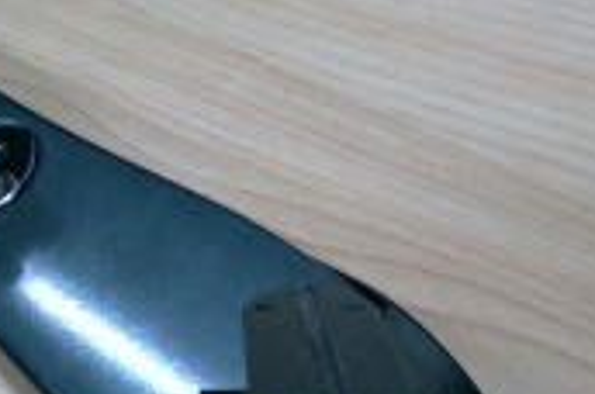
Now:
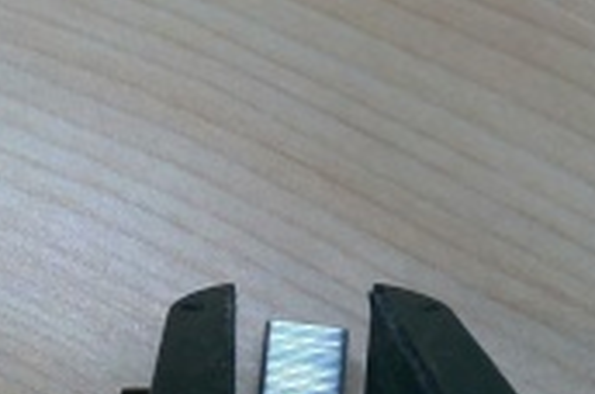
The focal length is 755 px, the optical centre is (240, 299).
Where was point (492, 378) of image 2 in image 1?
on the gripper
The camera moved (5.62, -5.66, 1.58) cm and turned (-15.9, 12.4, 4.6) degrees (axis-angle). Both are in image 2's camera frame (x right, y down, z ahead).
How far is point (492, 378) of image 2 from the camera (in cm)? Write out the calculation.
Same point in image 1: it moves with the camera, so can't triangulate
Estimated depth ≈ 7.8 cm
